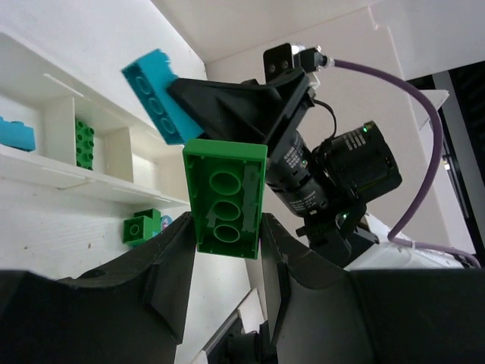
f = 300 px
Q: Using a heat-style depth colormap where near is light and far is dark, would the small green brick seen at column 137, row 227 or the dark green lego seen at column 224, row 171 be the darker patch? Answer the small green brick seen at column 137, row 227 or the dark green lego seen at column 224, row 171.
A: The small green brick
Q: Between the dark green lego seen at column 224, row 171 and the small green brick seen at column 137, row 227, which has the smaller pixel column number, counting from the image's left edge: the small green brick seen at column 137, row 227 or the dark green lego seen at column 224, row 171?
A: The small green brick
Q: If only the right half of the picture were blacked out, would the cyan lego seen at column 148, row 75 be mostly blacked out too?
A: No
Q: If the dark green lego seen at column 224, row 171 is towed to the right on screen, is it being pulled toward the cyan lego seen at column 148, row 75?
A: No
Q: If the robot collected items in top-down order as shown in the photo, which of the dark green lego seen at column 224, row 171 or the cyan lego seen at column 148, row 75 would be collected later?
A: The dark green lego
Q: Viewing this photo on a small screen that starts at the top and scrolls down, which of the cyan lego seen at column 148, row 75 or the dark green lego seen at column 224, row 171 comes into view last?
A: The dark green lego
